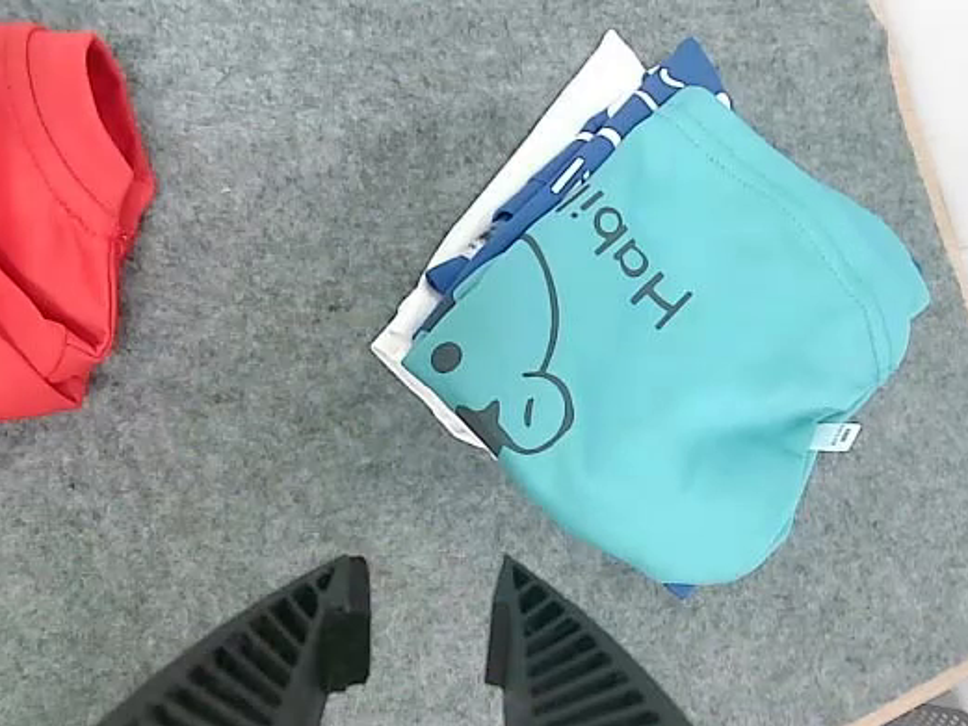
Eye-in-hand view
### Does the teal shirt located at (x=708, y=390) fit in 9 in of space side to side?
yep

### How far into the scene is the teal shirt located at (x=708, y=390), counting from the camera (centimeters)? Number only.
30.0

